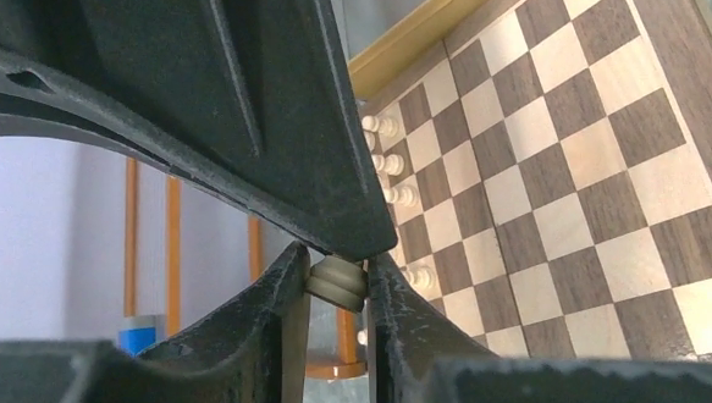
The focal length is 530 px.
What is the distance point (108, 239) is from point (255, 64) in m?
0.503

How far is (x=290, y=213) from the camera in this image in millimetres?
119

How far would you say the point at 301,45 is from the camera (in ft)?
0.397

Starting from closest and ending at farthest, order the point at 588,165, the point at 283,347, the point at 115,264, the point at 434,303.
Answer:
the point at 283,347, the point at 588,165, the point at 434,303, the point at 115,264

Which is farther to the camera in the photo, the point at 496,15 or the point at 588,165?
the point at 496,15

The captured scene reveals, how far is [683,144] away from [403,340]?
0.738 feet

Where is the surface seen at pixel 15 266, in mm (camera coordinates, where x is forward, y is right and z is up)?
(505, -325, -62)

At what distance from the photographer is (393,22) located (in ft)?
1.491

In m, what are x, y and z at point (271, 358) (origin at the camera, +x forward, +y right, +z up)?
(0.073, -0.012, -0.022)

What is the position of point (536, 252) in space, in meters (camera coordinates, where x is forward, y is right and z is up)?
(0.305, 0.105, -0.029)

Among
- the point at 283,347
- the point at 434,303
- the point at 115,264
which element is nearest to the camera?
the point at 283,347

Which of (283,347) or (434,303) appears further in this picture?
(434,303)

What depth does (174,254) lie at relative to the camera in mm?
419

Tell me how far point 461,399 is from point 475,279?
31.9 centimetres

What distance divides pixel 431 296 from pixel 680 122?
19.2cm

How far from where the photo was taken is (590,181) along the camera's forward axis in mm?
280

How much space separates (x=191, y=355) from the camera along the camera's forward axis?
7.4 cm

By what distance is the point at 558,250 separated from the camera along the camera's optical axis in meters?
0.293

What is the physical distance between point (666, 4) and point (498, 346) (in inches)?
8.21

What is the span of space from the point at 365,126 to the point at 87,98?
299 millimetres

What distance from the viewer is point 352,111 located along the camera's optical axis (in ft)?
0.401

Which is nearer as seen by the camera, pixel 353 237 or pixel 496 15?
pixel 353 237

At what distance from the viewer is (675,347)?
0.242 meters
